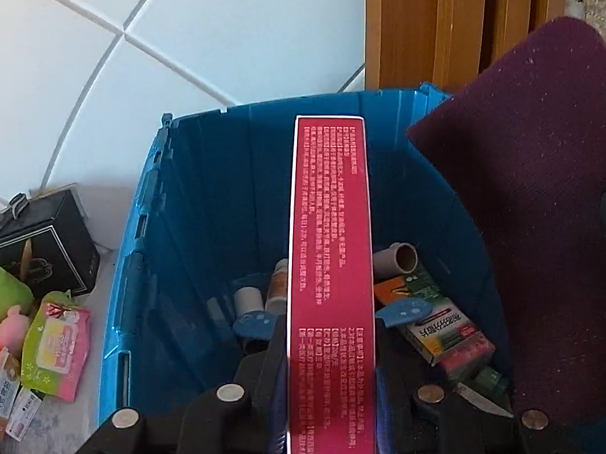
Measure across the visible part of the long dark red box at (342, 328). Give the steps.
True span ≈ 2.7 cm
Edges: (288, 328), (373, 328)
Apparent span = 373 − 288 = 85 px
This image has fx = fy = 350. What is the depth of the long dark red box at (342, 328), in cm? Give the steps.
Distance = focal length × true span / apparent span = 350 × 2.7 / 85 = 11.1 cm
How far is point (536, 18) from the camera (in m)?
0.436
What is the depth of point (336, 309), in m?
0.107
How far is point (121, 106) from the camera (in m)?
0.525
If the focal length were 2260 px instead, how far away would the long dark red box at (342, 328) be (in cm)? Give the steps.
Distance = focal length × true span / apparent span = 2260 × 2.7 / 85 = 71.8 cm
